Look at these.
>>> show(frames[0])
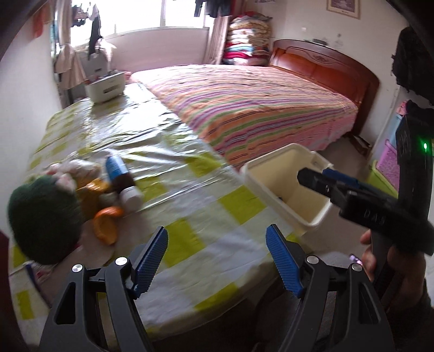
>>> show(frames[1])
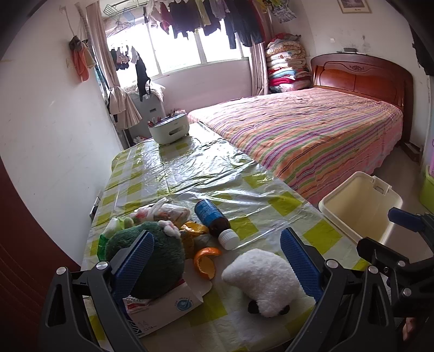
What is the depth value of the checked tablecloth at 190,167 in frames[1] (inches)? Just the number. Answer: 21.7
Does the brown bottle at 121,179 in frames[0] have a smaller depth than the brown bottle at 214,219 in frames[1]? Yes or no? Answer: yes
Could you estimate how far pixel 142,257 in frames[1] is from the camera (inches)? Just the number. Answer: 3.7
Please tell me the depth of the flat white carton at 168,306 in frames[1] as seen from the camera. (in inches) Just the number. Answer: 6.4
